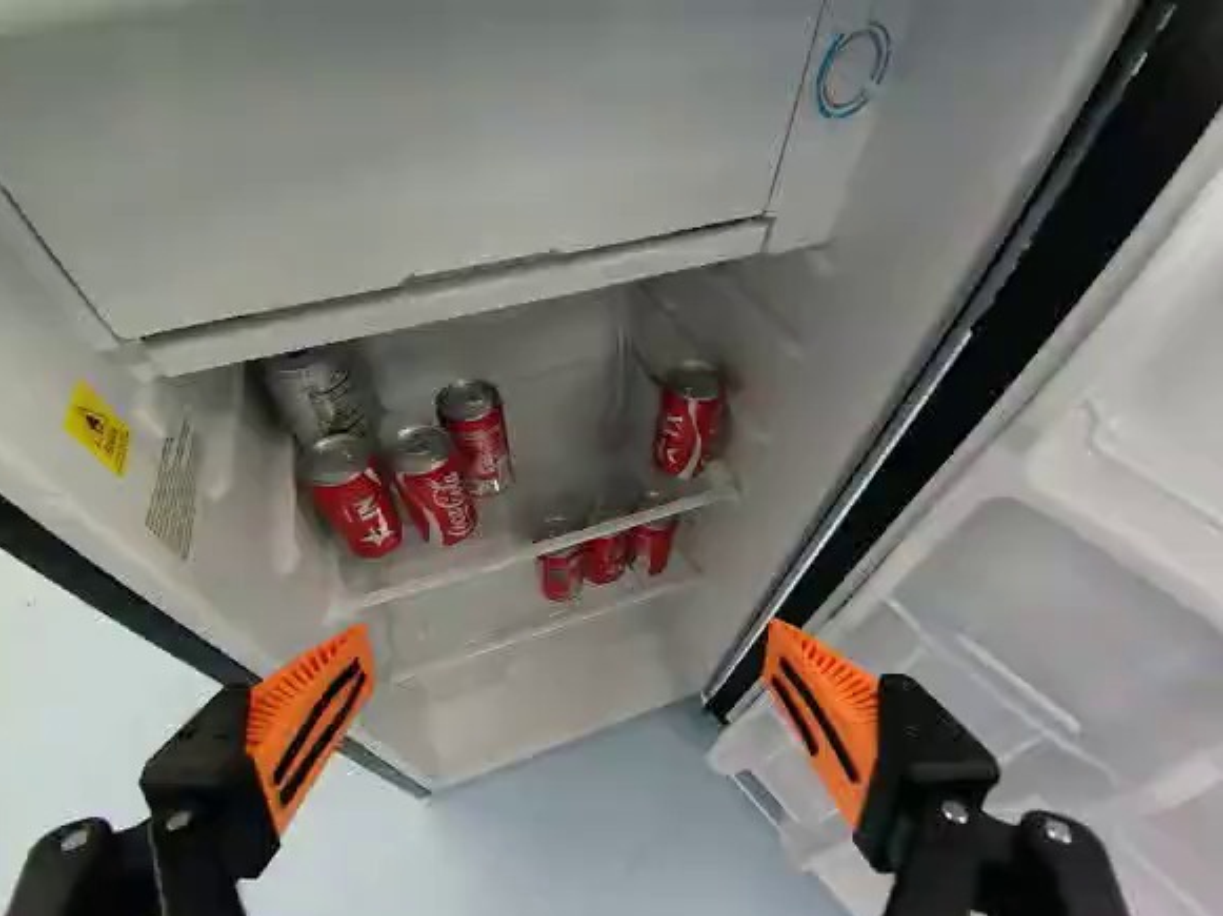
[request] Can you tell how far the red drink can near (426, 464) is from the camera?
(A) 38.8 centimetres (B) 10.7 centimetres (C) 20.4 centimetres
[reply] (A)
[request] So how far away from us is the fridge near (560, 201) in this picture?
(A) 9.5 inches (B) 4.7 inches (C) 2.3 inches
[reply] (A)
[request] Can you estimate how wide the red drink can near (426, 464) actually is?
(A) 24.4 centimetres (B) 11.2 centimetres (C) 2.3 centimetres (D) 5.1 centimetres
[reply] (D)
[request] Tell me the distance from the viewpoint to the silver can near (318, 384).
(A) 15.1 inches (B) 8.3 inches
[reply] (A)
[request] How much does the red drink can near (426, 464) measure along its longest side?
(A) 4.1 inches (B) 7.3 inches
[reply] (A)
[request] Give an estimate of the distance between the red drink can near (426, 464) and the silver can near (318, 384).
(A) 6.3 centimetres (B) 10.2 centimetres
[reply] (B)
